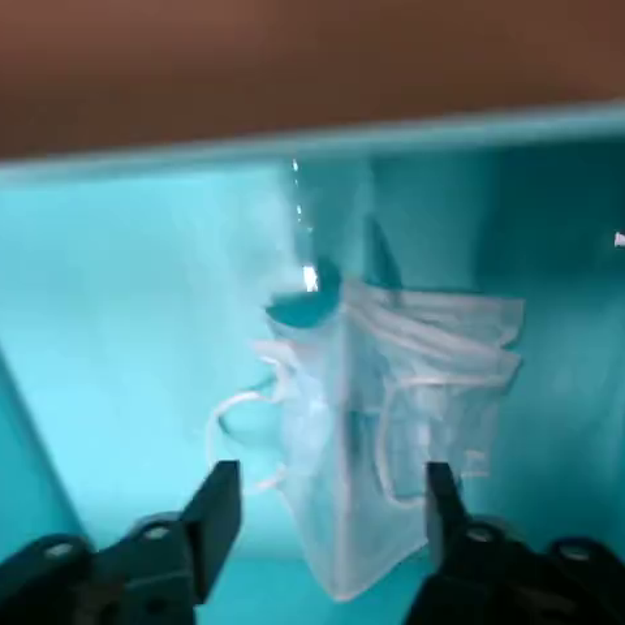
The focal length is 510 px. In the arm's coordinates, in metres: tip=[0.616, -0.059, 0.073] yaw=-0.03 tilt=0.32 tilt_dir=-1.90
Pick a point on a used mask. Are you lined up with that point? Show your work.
Used mask: pixel (378, 416)
Spot straight below the gripper: (351, 409)
Offset right in the image ≈ 0.009 m
Offset up in the image ≈ -0.007 m
Image right, in the arm's axes = (cos(yaw), sin(yaw)) = (cos(-0.03), sin(-0.03)) = (1.000, -0.030)
Image up, in the arm's axes = (-sin(yaw), cos(yaw)) = (0.030, 1.000)
Move = offset right * image right + offset up * image up = 0.009 * (1.000, -0.030) + (-0.007) * (0.030, 1.000) = (0.009, -0.007) m
New position = tip + move = (0.616, -0.059) + (0.009, -0.007) = (0.625, -0.066) m
Length of the move = sqrt(0.009^2 + (-0.007)^2) = 0.011 m
Lined up (within 0.02 m)? 0.011 < 0.02, so yes
